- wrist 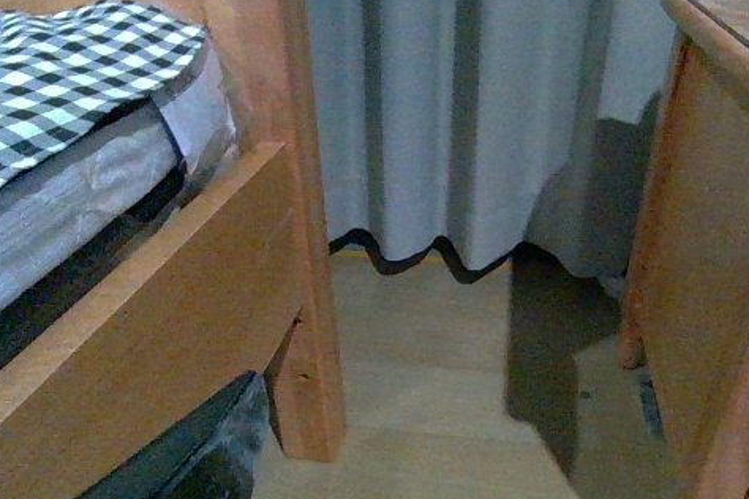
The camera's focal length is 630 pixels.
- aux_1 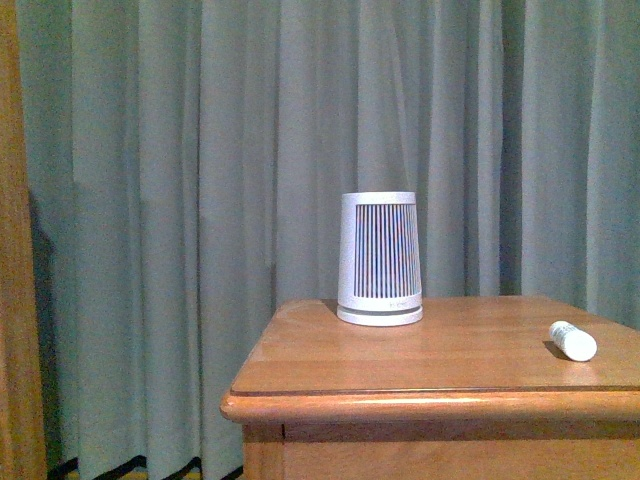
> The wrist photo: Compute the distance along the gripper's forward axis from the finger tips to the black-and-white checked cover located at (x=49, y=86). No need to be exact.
26 cm
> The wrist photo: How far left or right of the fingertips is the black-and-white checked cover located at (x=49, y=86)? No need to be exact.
left: 23 cm
